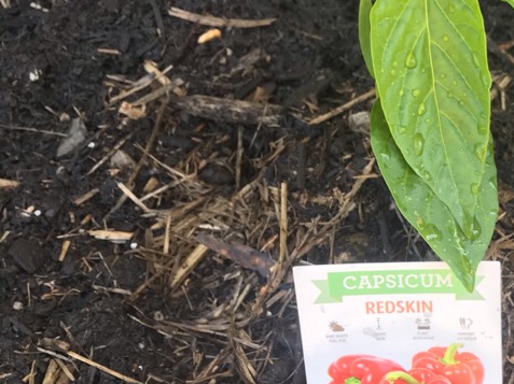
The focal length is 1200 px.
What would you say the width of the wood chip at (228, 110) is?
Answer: 0.9 cm
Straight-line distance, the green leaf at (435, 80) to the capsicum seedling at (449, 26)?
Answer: 1.7 cm
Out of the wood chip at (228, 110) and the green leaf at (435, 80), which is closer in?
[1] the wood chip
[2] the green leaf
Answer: [2] the green leaf
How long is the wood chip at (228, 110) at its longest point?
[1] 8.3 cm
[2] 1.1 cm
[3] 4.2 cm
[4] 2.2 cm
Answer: [3] 4.2 cm
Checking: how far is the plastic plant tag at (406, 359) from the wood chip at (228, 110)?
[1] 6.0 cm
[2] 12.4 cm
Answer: [2] 12.4 cm
